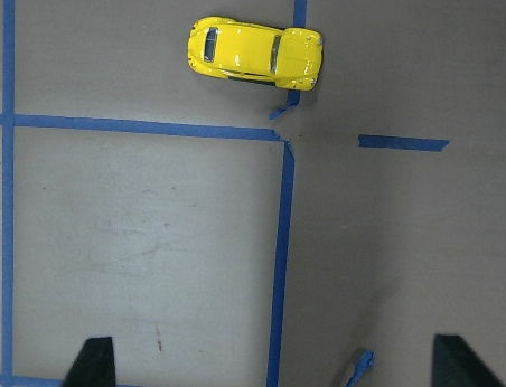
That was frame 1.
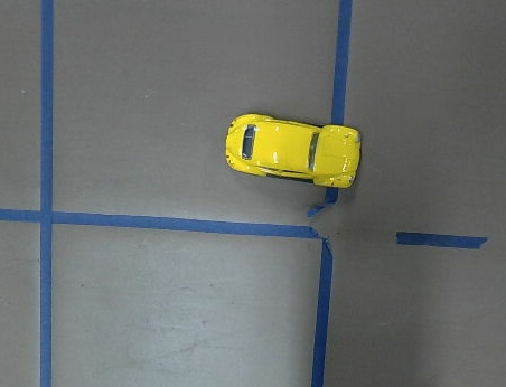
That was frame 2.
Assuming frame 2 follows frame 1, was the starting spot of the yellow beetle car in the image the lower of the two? no
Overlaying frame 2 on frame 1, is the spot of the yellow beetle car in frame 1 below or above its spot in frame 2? above
